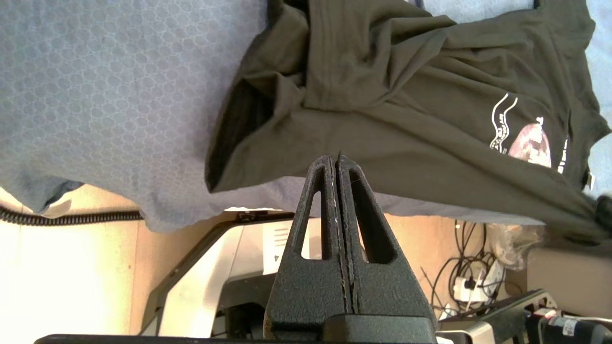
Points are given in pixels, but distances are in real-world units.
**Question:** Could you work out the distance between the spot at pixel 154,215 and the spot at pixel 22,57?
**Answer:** 14.6 cm

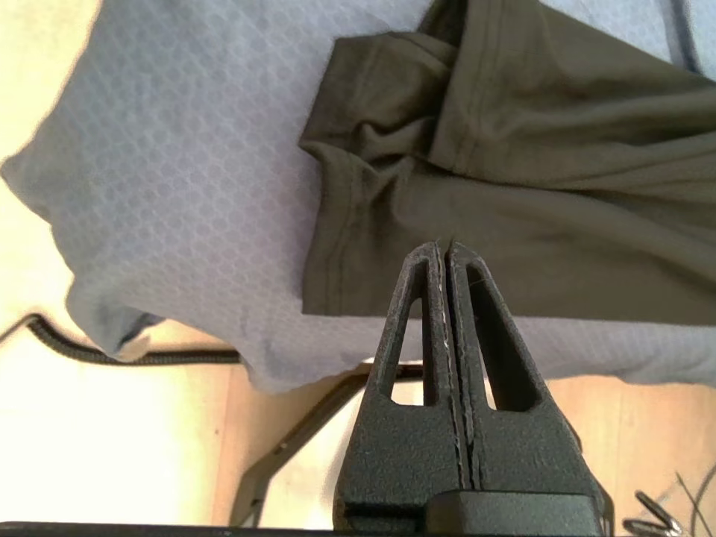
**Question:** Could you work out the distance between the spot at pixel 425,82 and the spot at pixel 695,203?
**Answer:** 18.2 cm

